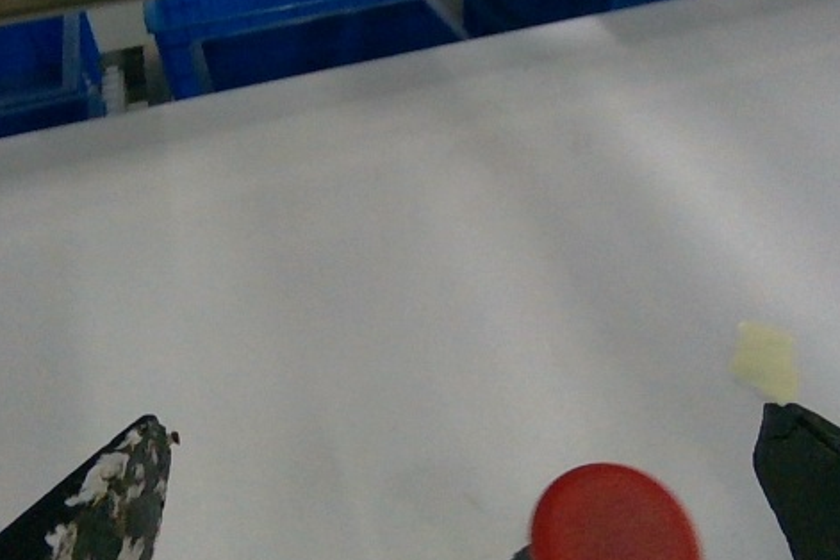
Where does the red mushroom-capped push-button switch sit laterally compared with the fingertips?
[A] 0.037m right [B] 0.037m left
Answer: A
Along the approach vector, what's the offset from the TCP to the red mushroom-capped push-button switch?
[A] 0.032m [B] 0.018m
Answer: A
